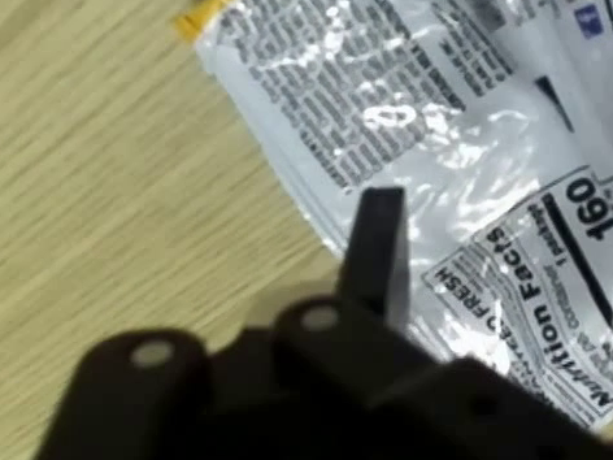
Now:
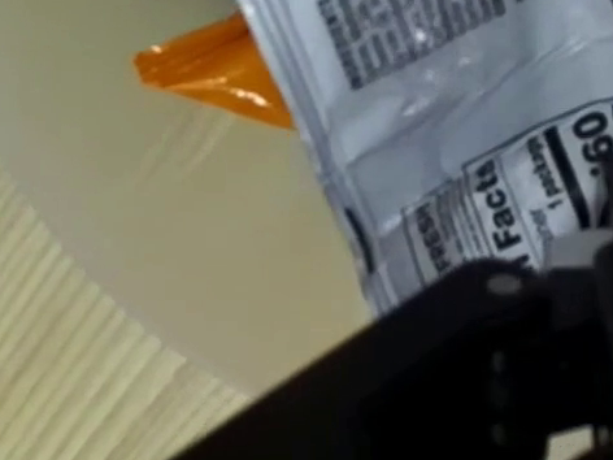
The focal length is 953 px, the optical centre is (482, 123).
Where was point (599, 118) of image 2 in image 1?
moved
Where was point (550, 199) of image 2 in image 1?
moved
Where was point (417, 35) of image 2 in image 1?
moved
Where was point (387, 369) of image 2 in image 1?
on the gripper
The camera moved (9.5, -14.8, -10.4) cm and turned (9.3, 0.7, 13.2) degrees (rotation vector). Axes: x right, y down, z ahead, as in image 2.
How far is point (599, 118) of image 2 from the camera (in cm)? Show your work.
In image 1: it moved, so can't triangulate
Depth ~ 15.7 cm
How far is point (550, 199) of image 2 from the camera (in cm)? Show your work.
In image 1: it moved, so can't triangulate
Depth ~ 15.8 cm
